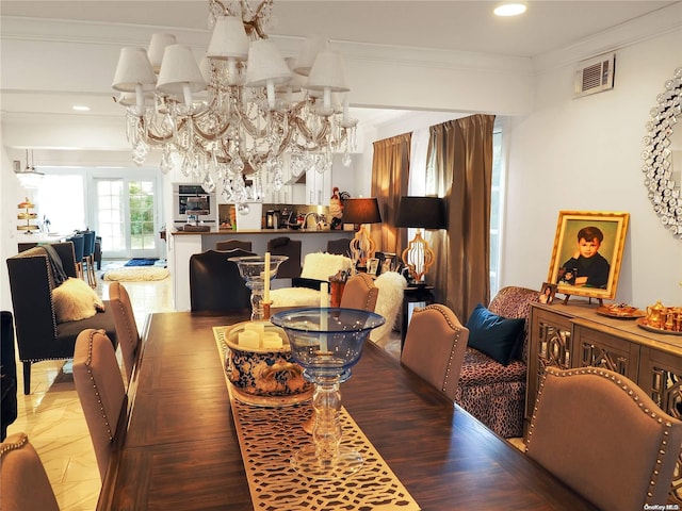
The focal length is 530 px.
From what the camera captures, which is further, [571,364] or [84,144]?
[84,144]

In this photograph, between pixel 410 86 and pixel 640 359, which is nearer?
pixel 640 359

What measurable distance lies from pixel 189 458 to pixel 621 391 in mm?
1084

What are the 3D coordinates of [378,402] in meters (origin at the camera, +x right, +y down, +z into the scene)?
(0.13, 0.49, 1.78)

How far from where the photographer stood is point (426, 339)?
2146 mm

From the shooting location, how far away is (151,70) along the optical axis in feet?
6.83

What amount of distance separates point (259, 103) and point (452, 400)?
1.47 m

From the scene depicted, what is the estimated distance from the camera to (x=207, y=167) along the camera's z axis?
269 cm

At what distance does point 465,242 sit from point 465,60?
1563 millimetres

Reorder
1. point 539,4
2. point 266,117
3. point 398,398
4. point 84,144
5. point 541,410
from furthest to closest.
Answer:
point 84,144 > point 539,4 > point 266,117 > point 398,398 > point 541,410

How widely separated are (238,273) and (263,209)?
522cm

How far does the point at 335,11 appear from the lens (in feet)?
9.81

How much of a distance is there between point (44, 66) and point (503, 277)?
3618 mm

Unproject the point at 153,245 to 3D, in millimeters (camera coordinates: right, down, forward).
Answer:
(-4860, -263, 13859)

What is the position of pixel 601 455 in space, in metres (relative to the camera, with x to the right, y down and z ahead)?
(0.62, 0.48, 1.28)

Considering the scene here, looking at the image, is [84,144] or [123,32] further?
[84,144]

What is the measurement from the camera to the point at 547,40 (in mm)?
3523

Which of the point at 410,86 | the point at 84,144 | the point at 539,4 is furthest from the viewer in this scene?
the point at 84,144

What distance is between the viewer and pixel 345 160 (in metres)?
2.50

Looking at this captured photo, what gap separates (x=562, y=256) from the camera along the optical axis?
11.2 ft

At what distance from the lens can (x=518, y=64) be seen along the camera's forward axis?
3980 millimetres

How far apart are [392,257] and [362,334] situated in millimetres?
4137

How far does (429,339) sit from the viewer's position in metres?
2.12
